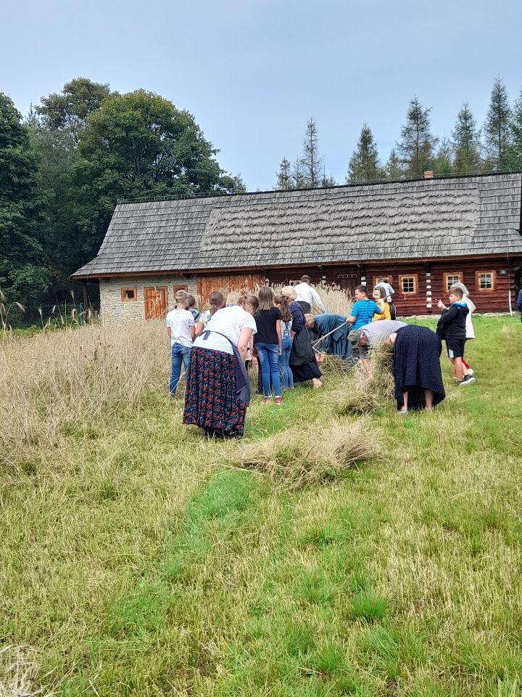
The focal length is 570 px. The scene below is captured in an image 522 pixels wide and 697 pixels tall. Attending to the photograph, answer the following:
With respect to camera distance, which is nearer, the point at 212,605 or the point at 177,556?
the point at 212,605

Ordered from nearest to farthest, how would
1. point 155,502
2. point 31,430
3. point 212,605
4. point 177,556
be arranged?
1. point 212,605
2. point 177,556
3. point 155,502
4. point 31,430

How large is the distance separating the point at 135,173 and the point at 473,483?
3890 cm

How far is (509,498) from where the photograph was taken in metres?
4.02

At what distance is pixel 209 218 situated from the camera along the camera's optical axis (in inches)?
1090

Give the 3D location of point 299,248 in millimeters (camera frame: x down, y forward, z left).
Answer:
(-4335, 24656, -1687)

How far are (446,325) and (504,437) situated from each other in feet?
11.4

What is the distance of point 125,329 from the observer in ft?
35.0

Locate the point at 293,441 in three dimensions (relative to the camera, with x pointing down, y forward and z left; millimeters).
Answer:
(826, 5066, -295)

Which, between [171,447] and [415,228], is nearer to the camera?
[171,447]

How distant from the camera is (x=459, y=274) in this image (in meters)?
23.1

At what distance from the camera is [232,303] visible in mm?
6559

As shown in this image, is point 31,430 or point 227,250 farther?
point 227,250

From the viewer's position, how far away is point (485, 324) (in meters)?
17.0

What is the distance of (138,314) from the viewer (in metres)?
27.1

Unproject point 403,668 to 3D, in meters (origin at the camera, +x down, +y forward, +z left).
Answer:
(1.34, 2.39, -0.60)

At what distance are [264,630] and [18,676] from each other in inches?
43.4

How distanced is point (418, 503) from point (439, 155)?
2039 inches

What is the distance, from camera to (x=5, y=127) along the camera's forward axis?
31562mm

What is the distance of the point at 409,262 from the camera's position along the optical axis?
22828mm

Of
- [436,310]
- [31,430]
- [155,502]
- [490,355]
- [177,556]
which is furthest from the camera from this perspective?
[436,310]

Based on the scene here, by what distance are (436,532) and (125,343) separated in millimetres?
6543

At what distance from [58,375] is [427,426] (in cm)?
449
